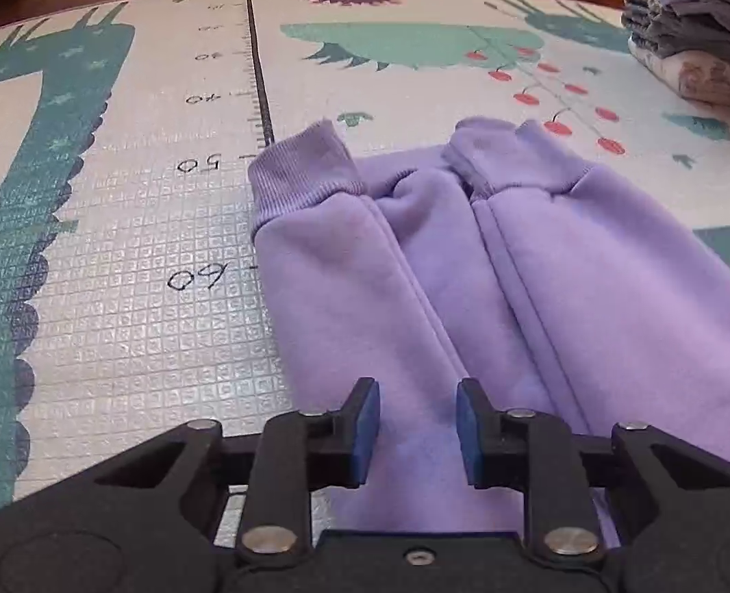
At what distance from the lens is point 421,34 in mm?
511

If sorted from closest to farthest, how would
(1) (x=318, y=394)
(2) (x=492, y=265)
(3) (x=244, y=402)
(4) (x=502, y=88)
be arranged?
(1) (x=318, y=394) → (3) (x=244, y=402) → (2) (x=492, y=265) → (4) (x=502, y=88)

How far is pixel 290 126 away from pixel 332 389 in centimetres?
23.2

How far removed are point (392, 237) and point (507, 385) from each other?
3.20 inches

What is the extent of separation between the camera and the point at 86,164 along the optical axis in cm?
30.2

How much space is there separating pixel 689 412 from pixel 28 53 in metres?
0.71

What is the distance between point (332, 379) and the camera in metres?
0.17

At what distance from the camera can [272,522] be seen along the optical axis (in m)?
0.07

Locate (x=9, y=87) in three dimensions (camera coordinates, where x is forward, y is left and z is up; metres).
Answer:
(0.402, 0.380, 0.207)

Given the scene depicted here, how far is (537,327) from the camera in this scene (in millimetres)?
186

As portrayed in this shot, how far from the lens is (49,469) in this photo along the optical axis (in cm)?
16.1

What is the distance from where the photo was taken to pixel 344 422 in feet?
0.35

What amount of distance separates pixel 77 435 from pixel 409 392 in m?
0.13

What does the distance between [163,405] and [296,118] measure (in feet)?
0.78

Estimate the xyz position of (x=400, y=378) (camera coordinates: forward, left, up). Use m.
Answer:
(0.171, -0.012, -0.028)

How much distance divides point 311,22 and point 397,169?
1.199ft

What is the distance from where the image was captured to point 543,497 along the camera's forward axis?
70 mm

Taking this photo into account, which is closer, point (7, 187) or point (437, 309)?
point (437, 309)

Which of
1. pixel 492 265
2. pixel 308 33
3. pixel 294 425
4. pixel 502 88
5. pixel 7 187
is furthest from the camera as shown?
pixel 308 33

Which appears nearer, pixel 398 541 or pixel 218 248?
pixel 398 541

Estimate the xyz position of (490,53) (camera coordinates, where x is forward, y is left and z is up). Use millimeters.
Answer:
(490, -131, 261)

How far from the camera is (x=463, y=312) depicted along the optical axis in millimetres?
200
